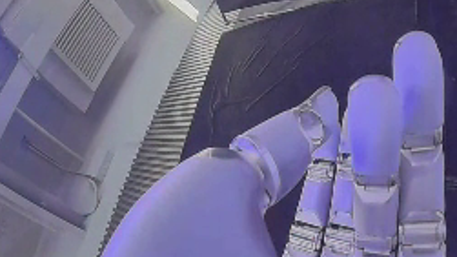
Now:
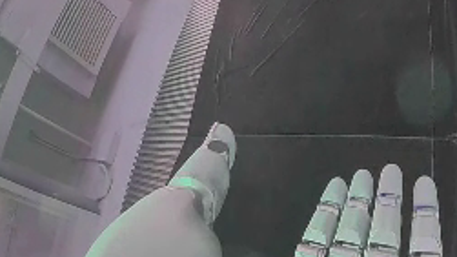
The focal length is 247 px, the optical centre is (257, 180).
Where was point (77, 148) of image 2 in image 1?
[68, 160]
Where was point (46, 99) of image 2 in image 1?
[42, 107]
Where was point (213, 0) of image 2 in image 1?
[214, 35]
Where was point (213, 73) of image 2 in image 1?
[209, 105]
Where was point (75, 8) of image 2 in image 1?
[80, 22]
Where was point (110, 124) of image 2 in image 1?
[103, 142]
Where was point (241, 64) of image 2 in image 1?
[236, 99]
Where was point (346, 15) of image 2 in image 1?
[340, 60]
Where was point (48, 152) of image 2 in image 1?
[39, 159]
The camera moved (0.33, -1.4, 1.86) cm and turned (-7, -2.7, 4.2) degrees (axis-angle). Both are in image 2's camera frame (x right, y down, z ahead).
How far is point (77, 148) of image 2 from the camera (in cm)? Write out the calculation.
In image 1: (68, 160)
Lens distortion: too large to triangulate
Estimated depth: about 163.8 cm
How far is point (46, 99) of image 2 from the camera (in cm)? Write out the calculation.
In image 1: (42, 107)
Lens distortion: too large to triangulate
Estimated depth: about 138.7 cm
